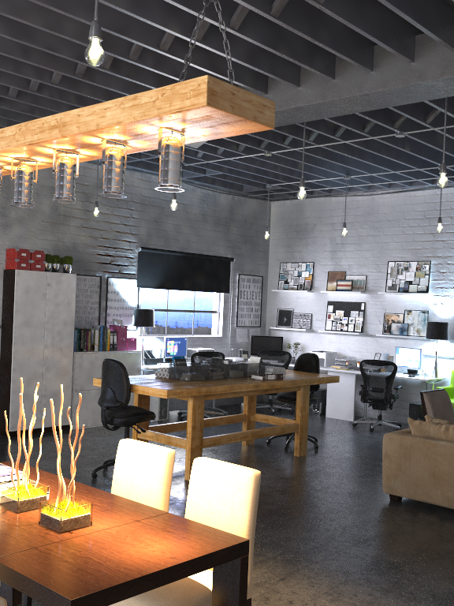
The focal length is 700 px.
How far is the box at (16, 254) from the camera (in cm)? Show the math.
Edge pixels: (5, 253), (30, 254)
Physical size ~ 30.6 cm
Size in the image = sqrt((30 - 5)**2 + (254 - 253)**2) = 25 px
Depth = focal length * physical size / size in the image = 700 * 30.6 / 25 = 856.8 cm
